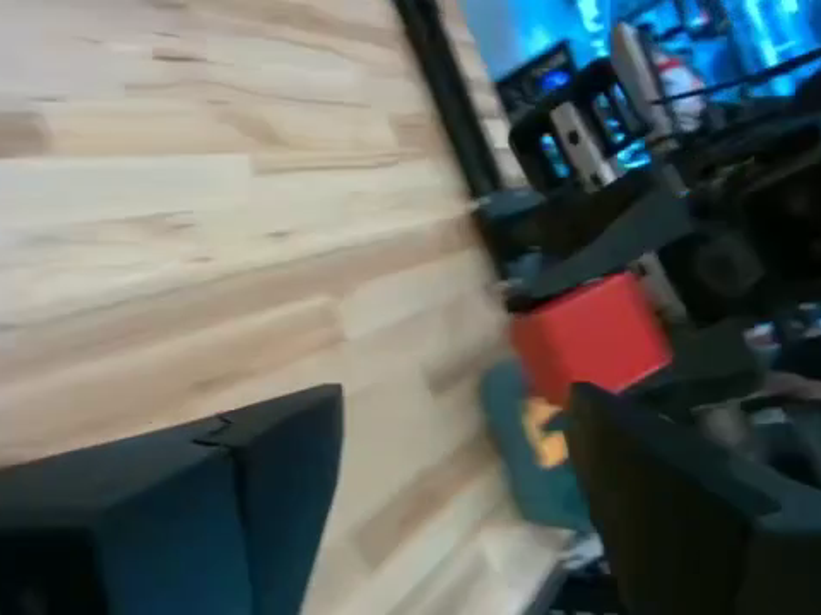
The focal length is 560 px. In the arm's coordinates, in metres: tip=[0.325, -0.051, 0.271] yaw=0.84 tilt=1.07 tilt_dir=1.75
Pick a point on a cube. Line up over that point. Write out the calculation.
Cube: pixel (589, 335)
Spot straight below the gripper: (13, 498)
Error right in the image ≈ 0.059 m
Error up in the image ≈ 0.031 m
Image right, in the arm's axes = (cos(yaw), sin(yaw)) = (cos(0.84), sin(0.84)) = (0.667, 0.745)
Image up, in the arm's axes = (-sin(yaw), cos(yaw)) = (-0.745, 0.667)
Move = error right * image right + error up * image up = 0.059 * (0.667, 0.745) + 0.031 * (-0.745, 0.667) = (0.016, 0.065) m
Target = tip + move = (0.325, -0.051) + (0.016, 0.065) = (0.341, 0.014) m
Length of the move = sqrt(0.016^2 + 0.065^2) = 0.067 m
Lined up before the move (within 0.02 m)? 0.067 >= 0.02, so no
